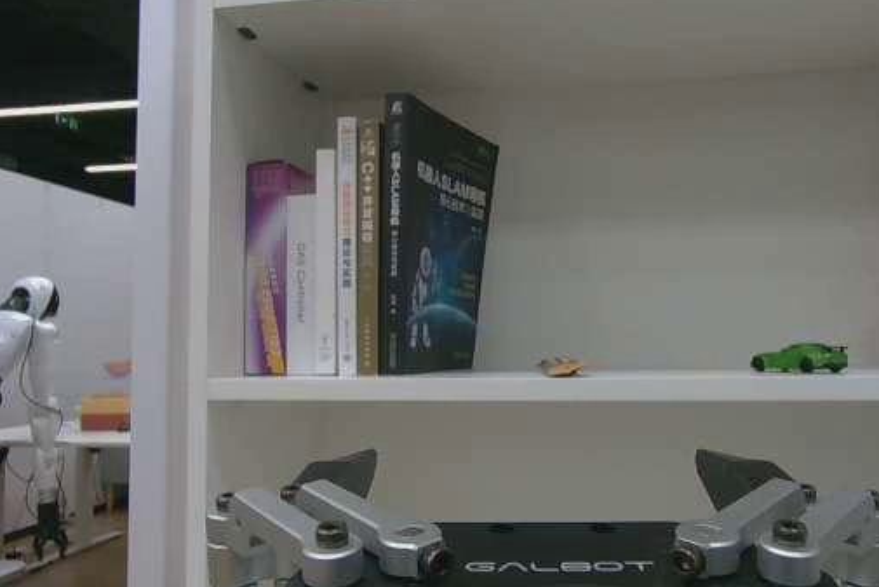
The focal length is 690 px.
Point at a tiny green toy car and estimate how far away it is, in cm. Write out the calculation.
Location: (798, 356)
Edges: (752, 357), (848, 357)
Apparent size = 848 - 752 = 96 px
Actual size ~ 7.6 cm
Depth = focal length * actual size / apparent size = 690 * 7.6 / 96 = 54.6 cm
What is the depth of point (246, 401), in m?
0.65
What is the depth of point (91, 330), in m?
4.46
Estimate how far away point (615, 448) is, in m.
0.76
